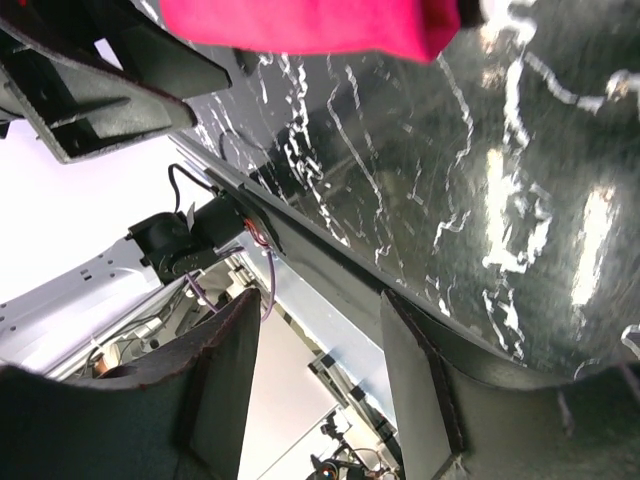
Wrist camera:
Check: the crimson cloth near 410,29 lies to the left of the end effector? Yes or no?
no
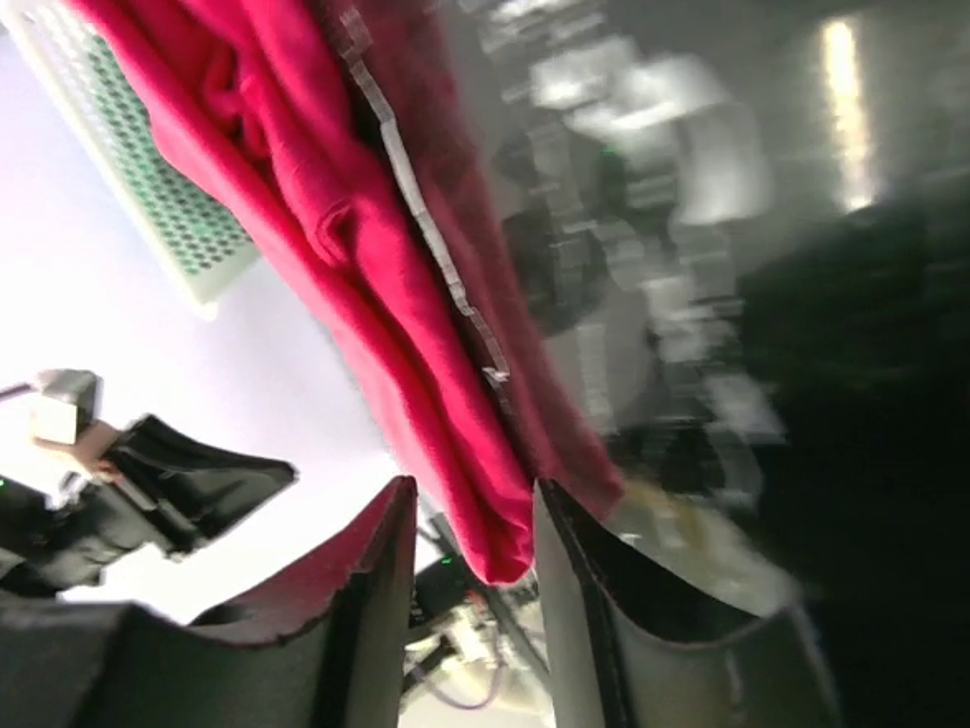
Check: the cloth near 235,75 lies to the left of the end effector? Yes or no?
yes
